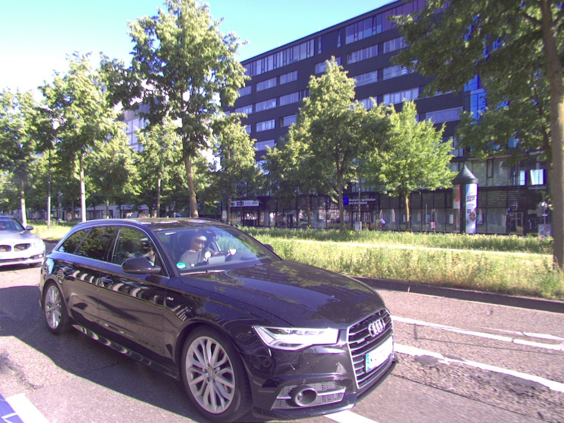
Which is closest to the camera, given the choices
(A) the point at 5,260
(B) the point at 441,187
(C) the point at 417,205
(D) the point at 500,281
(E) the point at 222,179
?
(D) the point at 500,281

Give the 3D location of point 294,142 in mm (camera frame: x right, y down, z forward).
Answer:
(1187, -6896, 36286)

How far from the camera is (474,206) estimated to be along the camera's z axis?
2591 cm

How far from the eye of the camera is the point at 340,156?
932 inches

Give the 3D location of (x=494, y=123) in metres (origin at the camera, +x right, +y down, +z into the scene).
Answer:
(8.98, -3.62, 15.53)

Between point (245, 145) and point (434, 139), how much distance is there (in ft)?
51.9

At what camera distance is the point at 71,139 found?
17.5 meters

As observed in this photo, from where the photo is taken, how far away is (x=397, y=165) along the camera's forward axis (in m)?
29.6

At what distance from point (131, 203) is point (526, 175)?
52.6 meters

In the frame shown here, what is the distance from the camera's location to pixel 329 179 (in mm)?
37479

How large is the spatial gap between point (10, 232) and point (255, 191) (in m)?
32.2

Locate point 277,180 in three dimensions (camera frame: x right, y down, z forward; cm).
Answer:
(-54, -316, 3723)

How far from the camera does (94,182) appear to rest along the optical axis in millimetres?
38366

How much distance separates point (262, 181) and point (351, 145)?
63.5ft

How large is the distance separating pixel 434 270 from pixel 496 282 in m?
1.01

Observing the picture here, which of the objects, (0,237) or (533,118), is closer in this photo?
(0,237)

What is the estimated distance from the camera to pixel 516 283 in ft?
20.9

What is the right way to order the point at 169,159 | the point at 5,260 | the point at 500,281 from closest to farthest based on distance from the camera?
1. the point at 500,281
2. the point at 5,260
3. the point at 169,159

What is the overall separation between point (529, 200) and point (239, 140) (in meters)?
30.1

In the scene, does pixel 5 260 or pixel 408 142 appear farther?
pixel 408 142

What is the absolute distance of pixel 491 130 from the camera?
15423 millimetres

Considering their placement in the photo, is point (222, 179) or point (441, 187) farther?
point (441, 187)

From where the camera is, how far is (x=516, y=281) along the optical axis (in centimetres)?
668
